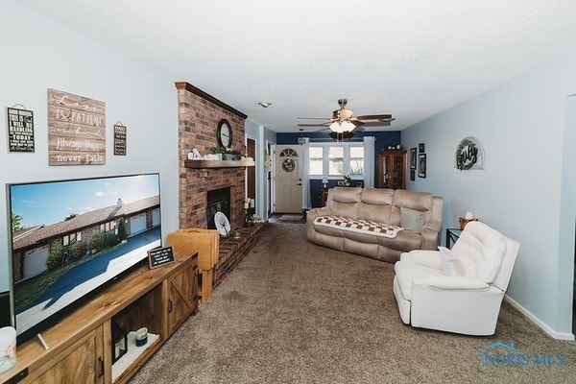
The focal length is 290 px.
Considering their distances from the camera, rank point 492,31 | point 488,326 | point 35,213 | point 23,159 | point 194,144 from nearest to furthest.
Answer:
point 35,213, point 23,159, point 492,31, point 488,326, point 194,144

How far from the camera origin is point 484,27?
75.5 inches

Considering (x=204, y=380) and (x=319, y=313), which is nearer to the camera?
(x=204, y=380)

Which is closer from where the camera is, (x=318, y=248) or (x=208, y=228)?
(x=208, y=228)

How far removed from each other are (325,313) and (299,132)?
19.3ft

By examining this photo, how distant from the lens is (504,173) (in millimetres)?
3131

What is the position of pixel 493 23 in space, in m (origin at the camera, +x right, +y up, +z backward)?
(1.31, 1.07, -1.87)

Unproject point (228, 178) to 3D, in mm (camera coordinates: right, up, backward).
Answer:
(-929, 219, -4633)

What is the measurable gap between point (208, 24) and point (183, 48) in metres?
0.49

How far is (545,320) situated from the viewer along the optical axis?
2.52 meters

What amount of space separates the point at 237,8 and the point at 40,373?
2.06 m

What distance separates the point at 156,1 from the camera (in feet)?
5.41

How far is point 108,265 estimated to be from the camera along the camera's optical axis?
1.93 metres

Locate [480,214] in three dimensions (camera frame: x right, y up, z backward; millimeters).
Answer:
(2379, -279, -3637)

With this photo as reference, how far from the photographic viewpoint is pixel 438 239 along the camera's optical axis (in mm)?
4121

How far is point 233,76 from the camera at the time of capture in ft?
9.88

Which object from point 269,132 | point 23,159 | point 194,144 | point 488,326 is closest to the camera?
point 23,159

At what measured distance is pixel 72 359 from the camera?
1.43m

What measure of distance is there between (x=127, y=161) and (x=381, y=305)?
2.72m

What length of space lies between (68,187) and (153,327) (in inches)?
49.2

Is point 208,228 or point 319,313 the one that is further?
point 208,228

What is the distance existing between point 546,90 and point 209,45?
286cm

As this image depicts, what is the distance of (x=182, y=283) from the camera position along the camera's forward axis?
8.08 ft
